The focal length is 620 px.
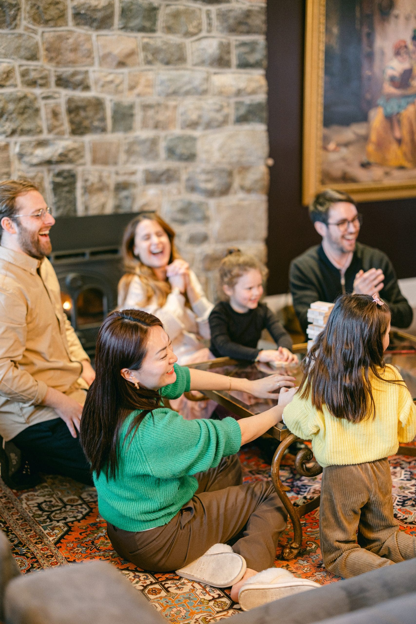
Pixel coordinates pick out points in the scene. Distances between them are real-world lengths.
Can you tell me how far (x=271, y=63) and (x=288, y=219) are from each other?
3.69 feet

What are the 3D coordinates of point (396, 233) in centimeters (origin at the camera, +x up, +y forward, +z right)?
(66, 516, 158)

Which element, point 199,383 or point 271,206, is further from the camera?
point 271,206

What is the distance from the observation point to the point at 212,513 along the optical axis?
2020 millimetres

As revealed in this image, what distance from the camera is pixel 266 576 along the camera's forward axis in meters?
1.78

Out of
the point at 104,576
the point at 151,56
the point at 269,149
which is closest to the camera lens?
the point at 104,576

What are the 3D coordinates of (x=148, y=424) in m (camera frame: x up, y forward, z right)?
(-0.33, 1.81, -0.17)

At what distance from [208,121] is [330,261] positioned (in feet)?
4.68

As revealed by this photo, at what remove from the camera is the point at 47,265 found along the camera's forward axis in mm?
2770

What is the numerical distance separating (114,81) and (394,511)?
2.92 metres

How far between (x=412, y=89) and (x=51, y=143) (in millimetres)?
2826

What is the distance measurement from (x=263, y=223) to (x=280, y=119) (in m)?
0.82

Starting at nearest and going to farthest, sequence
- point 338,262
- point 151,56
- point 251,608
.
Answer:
point 251,608 → point 338,262 → point 151,56

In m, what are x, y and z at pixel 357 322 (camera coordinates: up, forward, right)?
(-0.03, 1.83, 0.45)

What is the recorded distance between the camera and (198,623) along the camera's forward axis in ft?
5.87

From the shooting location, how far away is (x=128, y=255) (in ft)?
10.3

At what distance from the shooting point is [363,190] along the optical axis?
4.87 meters

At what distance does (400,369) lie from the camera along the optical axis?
8.17ft

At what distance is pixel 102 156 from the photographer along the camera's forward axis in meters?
3.89

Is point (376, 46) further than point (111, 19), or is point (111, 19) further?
point (376, 46)

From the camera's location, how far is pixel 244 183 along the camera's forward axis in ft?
13.8

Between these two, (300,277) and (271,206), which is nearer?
(300,277)

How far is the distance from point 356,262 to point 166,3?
2.01 meters
